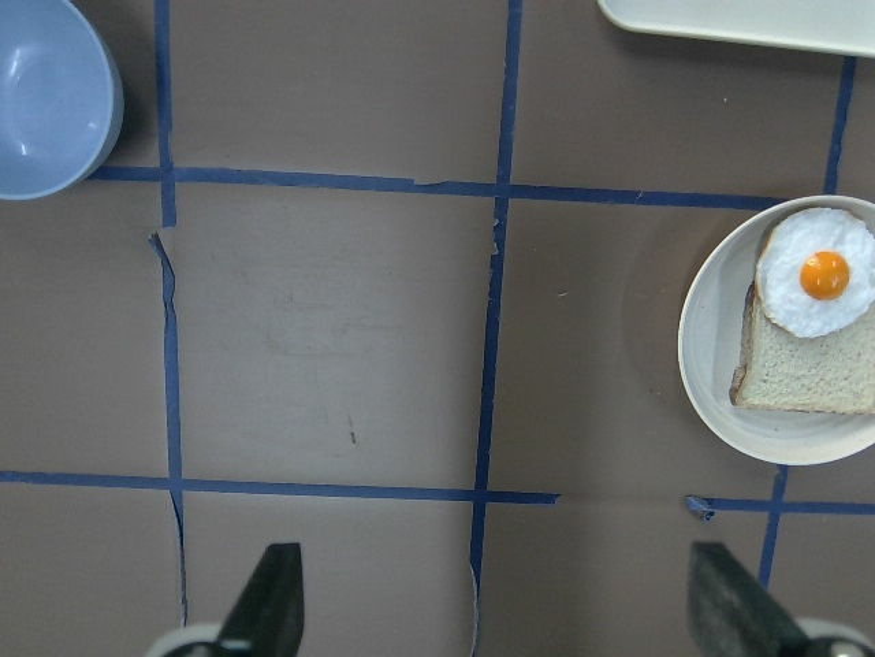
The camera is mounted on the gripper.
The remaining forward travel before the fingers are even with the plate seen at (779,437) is 330 mm.
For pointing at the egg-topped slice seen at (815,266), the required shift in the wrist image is up.
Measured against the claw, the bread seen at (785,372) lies right.
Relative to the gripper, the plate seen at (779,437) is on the right.
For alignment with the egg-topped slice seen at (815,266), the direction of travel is right.
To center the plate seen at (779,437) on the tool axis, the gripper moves 253 mm right and 61 mm down.
